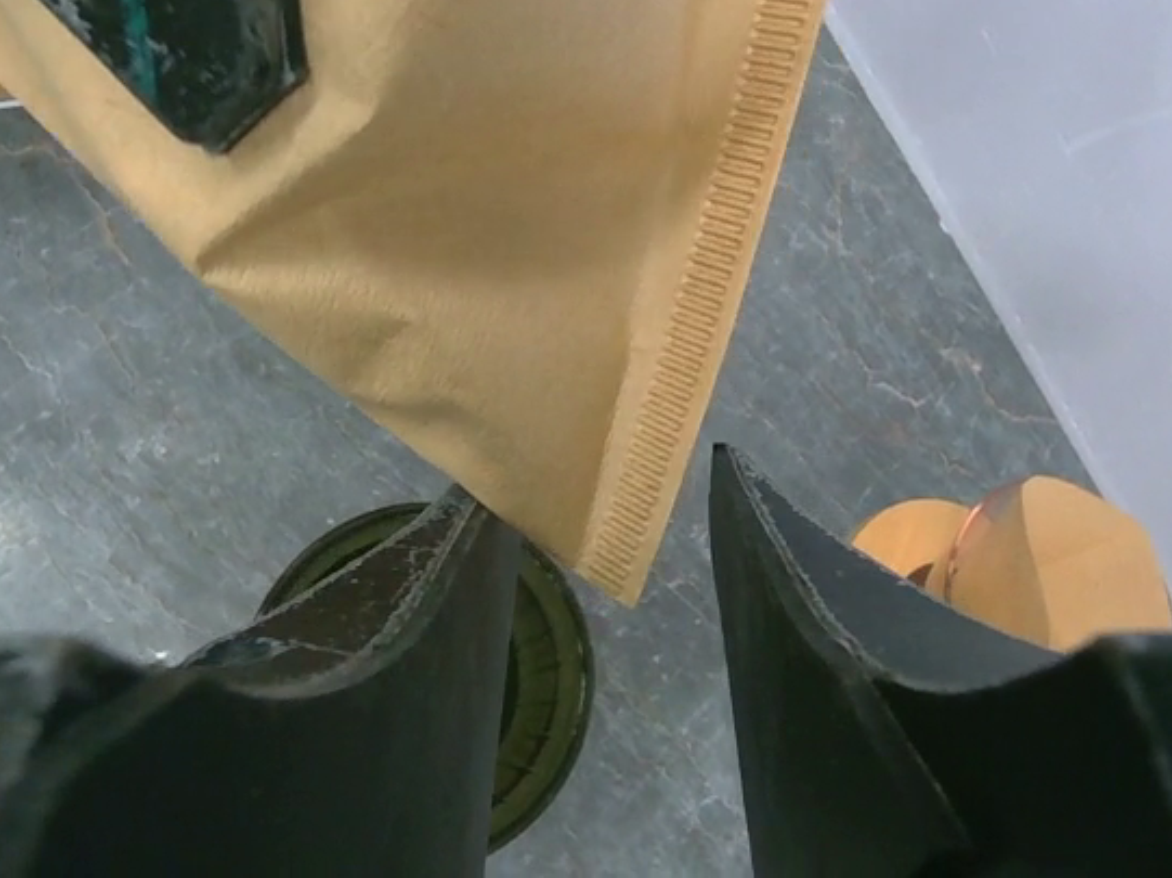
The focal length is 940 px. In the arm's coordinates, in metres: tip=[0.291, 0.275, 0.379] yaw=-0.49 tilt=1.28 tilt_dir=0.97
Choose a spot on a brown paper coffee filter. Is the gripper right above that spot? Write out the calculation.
Brown paper coffee filter: at (473, 226)
Spot straight below the gripper: (359, 644)
Error right in the picture ≈ -0.034 m, after correcting for the viewing angle (in raw pixels, the point is right of the landing spot)
Error up in the picture ≈ 0.009 m
Picture right, in the arm's axes = (cos(yaw), sin(yaw)) = (cos(-0.49), sin(-0.49)) = (0.882, -0.471)
Picture up, in the arm's axes = (-sin(yaw), cos(yaw)) = (0.471, 0.882)
Move = error right * picture right + error up * picture up = -0.034 * (0.882, -0.471) + 0.009 * (0.471, 0.882) = (-0.026, 0.024) m
Target = tip + move = (0.291, 0.275) + (-0.026, 0.024) = (0.265, 0.299) m
Distance to move = sqrt((-0.026)^2 + 0.024^2) = 0.035 m
Lined up (within 0.02 m)? 0.035 >= 0.02, so no
